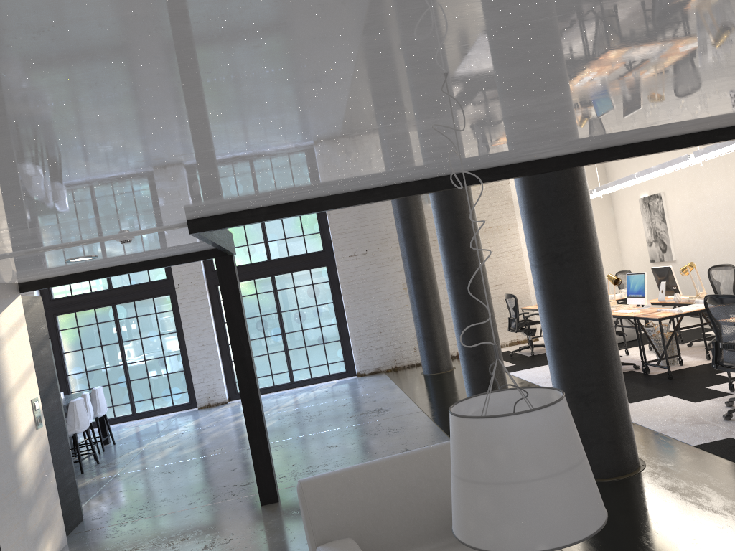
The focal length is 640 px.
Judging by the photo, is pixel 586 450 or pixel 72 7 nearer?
pixel 72 7

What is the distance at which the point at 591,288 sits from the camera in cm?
466

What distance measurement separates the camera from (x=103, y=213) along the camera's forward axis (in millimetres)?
2976

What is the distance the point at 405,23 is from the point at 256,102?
0.53 metres

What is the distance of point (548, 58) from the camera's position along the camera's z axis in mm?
1852

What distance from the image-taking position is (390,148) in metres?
2.72

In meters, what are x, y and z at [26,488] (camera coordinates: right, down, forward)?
(-2.66, 1.59, 4.97)

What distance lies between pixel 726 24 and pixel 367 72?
3.51ft

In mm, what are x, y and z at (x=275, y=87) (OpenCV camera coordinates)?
(-239, -517, 1659)

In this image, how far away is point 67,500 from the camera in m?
5.82

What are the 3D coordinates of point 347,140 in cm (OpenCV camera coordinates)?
(-8, -55, 243)

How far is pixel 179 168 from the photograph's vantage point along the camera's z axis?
7.78 ft

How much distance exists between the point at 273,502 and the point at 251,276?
7.10m

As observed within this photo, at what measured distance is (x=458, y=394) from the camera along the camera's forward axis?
8.70 meters

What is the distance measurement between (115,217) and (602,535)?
3.28m

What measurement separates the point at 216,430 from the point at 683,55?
848cm

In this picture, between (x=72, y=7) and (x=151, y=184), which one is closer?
(x=72, y=7)

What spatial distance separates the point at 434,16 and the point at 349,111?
666 mm

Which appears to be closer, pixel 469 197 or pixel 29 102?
pixel 29 102

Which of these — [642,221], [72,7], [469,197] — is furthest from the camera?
[642,221]

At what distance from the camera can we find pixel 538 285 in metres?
4.84

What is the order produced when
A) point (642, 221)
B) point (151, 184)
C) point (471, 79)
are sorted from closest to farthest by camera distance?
1. point (471, 79)
2. point (151, 184)
3. point (642, 221)

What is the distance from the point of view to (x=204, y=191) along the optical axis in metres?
2.91
